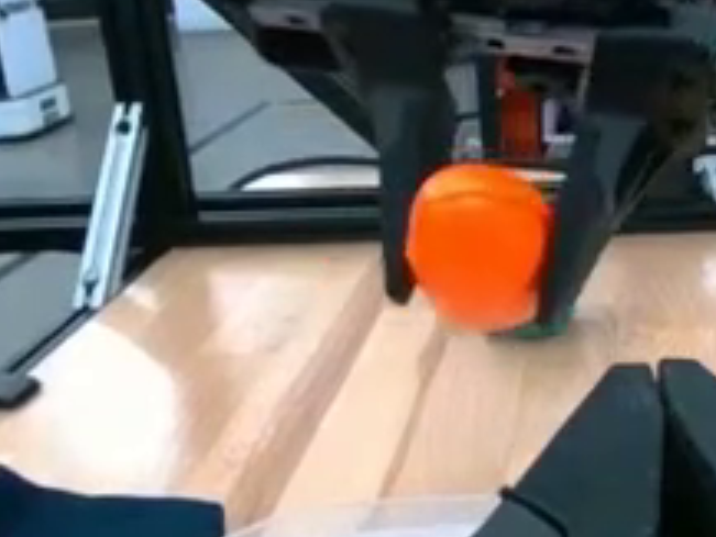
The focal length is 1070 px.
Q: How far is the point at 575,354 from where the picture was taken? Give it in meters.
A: Roughly 0.553 meters.
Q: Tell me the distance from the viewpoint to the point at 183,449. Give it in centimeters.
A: Maybe 51.7 centimeters.
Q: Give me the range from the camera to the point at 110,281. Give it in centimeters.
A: About 71.0 centimeters.
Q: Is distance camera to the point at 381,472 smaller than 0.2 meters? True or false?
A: False.
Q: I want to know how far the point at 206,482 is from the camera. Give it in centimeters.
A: 48.6 centimeters, roughly.
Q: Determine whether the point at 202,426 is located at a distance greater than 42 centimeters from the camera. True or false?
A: True.
